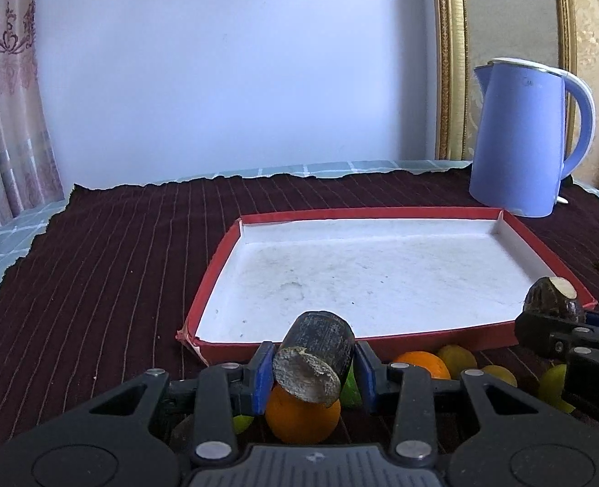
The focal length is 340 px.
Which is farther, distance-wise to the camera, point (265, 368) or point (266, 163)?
point (266, 163)

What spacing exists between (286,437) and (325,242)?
0.24 metres

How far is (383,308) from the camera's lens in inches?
10.73

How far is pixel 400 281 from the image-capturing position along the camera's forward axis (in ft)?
0.99

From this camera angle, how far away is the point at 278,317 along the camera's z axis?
0.894 feet

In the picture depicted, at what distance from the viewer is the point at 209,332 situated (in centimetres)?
24.4

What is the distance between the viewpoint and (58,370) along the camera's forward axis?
219mm

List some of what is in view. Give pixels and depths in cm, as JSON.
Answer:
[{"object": "blue electric kettle", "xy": [521, 140], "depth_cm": 39.4}, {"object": "red tray", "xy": [409, 336], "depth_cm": 19.9}]

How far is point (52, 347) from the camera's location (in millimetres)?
244

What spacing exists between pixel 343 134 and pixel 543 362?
0.78 m

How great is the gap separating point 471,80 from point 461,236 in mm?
539

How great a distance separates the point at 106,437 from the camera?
0.184 ft

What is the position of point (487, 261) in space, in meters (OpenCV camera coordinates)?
(0.198, 0.016, 0.320)

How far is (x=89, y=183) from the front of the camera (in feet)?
3.22

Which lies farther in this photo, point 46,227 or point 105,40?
point 105,40

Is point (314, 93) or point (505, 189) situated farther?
point (314, 93)

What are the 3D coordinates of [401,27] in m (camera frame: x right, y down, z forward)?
(0.252, -0.560, 0.719)

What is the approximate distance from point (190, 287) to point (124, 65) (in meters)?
0.85
